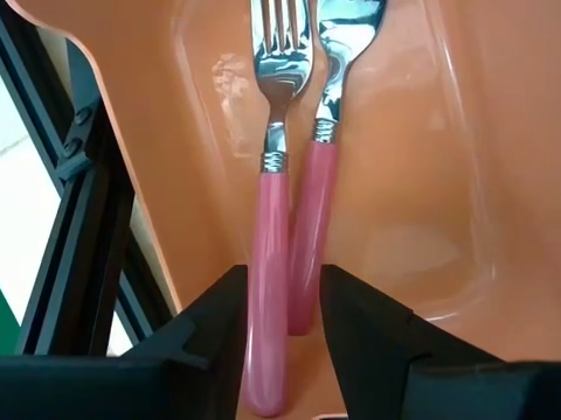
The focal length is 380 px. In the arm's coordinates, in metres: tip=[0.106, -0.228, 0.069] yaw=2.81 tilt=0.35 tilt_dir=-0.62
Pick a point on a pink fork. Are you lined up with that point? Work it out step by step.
Pink fork: at (270, 175)
Going straight down, the gripper lands at: (319, 221)
Offset right in the picture ≈ -0.018 m
Offset up in the picture ≈ 0.022 m
Picture right, in the arm's axes = (cos(yaw), sin(yaw)) = (cos(2.81), sin(2.81)) = (-0.946, 0.326)
Picture up, in the arm's axes = (-sin(yaw), cos(yaw)) = (-0.326, -0.946)
Move = offset right * picture right + offset up * picture up = -0.018 * (-0.946, 0.326) + 0.022 * (-0.326, -0.946) = (0.010, -0.027) m
Target = tip + move = (0.106, -0.228) + (0.010, -0.027) = (0.116, -0.255) m
Length of the move = sqrt(0.010^2 + (-0.027)^2) = 0.029 m
Lined up (within 0.02 m)? 0.029 >= 0.02, so no
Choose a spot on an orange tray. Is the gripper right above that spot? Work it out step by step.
Orange tray: at (525, 175)
Going straight down, the gripper lands at: (319, 221)
Offset right in the picture ≈ 0.075 m
Offset up in the picture ≈ 0.025 m
Picture right, in the arm's axes = (cos(yaw), sin(yaw)) = (cos(2.81), sin(2.81)) = (-0.946, 0.326)
Picture up, in the arm's axes = (-sin(yaw), cos(yaw)) = (-0.326, -0.946)
Move = offset right * picture right + offset up * picture up = 0.075 * (-0.946, 0.326) + 0.025 * (-0.326, -0.946) = (-0.079, 0.001) m
Target = tip + move = (0.106, -0.228) + (-0.079, 0.001) = (0.027, -0.227) m
Length of the move = sqrt((-0.079)^2 + 0.001^2) = 0.079 m
Lined up (within 0.02 m)? 0.079 >= 0.02, so no
